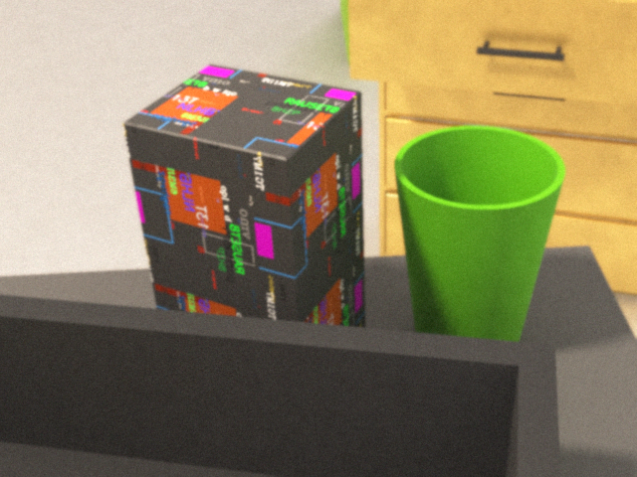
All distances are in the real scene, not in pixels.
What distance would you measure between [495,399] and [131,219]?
1.82 m

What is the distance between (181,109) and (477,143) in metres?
0.14

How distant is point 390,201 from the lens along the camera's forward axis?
1790mm

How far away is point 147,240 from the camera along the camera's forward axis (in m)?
0.37

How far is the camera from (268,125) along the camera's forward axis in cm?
33.2

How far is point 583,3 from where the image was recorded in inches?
48.37

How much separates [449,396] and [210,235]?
0.367ft

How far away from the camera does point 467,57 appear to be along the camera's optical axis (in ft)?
4.35

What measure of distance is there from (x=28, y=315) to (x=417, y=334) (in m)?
0.15

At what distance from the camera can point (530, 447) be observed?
0.27m

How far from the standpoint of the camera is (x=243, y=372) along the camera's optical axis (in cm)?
32.8

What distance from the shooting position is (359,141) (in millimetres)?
365

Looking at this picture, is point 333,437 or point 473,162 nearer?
point 333,437

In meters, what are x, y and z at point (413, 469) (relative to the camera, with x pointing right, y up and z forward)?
(0.037, -0.089, 0.341)

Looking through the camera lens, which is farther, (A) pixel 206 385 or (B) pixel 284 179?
(A) pixel 206 385

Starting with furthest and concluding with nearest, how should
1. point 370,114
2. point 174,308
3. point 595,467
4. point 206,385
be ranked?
1. point 370,114
2. point 174,308
3. point 595,467
4. point 206,385

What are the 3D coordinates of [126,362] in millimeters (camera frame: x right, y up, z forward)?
(-73, -47, 337)

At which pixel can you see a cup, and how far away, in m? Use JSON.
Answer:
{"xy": [472, 243], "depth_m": 0.363}
